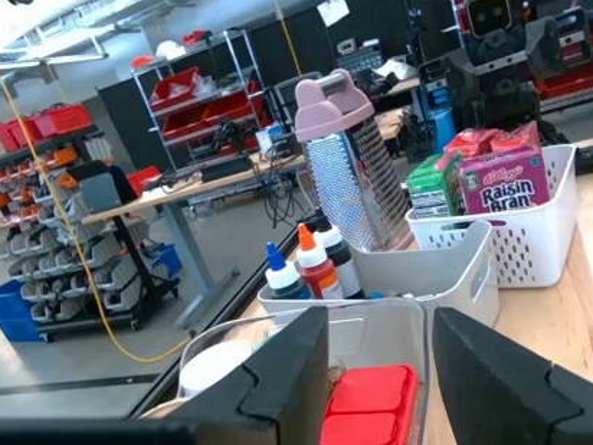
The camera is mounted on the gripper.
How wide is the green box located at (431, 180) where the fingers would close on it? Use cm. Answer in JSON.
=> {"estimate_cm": 5}
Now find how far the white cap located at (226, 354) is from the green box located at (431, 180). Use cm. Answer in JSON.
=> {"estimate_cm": 27}
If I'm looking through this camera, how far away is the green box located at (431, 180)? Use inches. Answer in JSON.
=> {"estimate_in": 18}
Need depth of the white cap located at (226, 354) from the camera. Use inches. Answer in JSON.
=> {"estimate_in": 11}
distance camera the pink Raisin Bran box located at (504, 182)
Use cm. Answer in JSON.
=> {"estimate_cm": 43}
